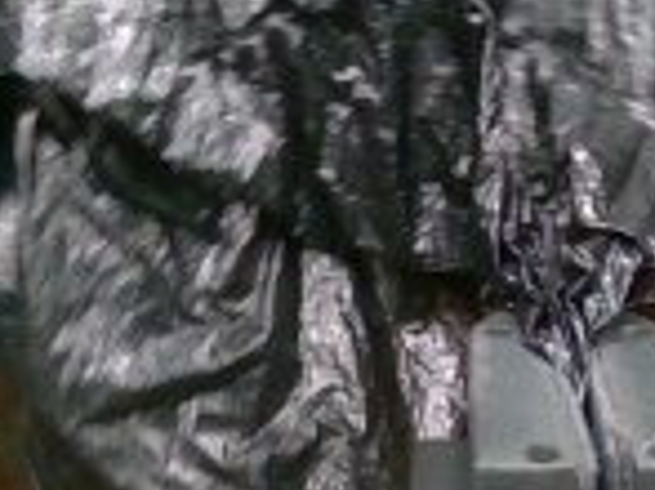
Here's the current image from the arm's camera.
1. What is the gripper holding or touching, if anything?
Can't tell; no gripper is clearly visible
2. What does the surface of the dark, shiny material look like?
It is crinkled and creased, with bright silvery highlights.
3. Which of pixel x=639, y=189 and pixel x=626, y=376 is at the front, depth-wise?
Should be pixel x=626, y=376.
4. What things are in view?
Crinkled dark and silvery sheeting, and a pale grey block
